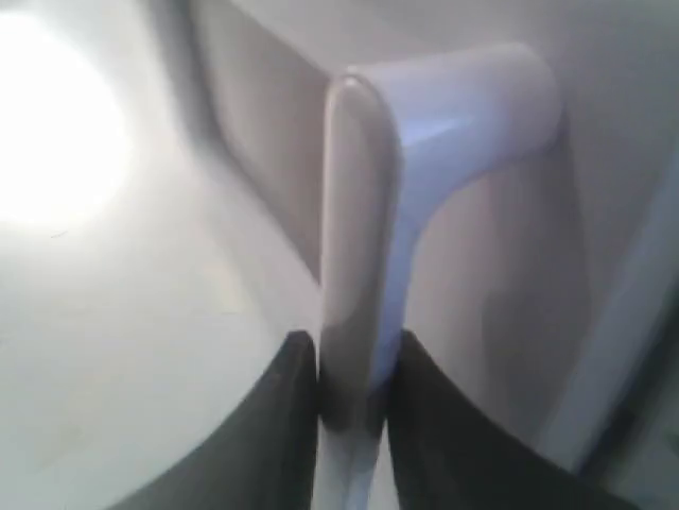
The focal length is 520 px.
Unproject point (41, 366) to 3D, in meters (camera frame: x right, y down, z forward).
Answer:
(-0.163, 0.073, 0.290)

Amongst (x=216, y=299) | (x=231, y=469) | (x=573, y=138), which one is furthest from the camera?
(x=216, y=299)

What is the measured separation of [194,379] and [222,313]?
0.167 ft

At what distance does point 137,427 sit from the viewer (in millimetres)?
270

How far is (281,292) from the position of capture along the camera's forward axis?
0.357 metres

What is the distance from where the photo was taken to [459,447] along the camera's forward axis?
2.86 inches

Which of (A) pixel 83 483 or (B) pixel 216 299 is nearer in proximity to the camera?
(A) pixel 83 483

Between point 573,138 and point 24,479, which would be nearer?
point 573,138

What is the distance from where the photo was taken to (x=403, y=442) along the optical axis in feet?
0.247

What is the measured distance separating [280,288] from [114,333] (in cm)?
10.6

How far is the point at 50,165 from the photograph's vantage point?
427 millimetres

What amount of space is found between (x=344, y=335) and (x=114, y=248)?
0.312m

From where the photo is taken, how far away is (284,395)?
8.6 cm

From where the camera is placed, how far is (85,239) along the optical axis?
0.371m

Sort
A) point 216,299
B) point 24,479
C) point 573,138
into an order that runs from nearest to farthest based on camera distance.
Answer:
point 573,138
point 24,479
point 216,299

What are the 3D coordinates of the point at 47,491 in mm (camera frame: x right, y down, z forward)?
(-136, 121, 246)

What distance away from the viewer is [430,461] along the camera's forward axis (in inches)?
2.82

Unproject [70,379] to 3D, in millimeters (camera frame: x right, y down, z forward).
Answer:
(-145, 79, 286)

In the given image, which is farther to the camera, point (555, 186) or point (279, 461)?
point (555, 186)

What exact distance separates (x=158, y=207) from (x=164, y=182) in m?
0.033

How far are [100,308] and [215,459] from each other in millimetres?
290

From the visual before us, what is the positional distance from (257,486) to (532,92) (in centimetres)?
7.3

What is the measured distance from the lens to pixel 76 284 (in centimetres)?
33.9
